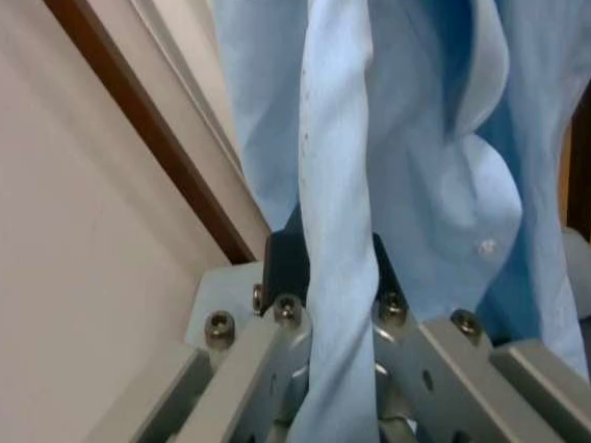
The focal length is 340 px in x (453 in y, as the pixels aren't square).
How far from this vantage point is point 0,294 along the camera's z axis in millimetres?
407

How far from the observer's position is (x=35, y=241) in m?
0.468

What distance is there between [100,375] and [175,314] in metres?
0.194

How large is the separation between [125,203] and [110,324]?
0.190m

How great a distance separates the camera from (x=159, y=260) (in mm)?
689

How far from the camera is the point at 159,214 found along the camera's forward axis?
728mm

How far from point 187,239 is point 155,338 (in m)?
0.215

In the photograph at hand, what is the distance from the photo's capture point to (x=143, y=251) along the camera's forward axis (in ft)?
2.149

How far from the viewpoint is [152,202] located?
2.357 feet

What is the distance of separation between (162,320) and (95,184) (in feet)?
0.749

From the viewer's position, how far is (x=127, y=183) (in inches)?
26.20

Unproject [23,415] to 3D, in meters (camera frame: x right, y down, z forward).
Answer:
(-0.333, 0.178, 0.393)

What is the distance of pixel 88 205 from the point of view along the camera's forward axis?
569 mm

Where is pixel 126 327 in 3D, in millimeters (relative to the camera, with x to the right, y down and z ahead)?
(-294, 138, 569)

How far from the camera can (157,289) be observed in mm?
663

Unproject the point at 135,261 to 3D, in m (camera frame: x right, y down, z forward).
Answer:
(-0.306, 0.058, 0.631)

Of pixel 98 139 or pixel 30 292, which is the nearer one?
pixel 30 292

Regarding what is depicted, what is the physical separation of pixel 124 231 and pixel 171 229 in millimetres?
132

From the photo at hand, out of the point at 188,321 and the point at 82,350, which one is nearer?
the point at 82,350

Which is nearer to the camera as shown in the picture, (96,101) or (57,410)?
(57,410)

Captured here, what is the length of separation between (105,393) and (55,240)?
19.1 cm
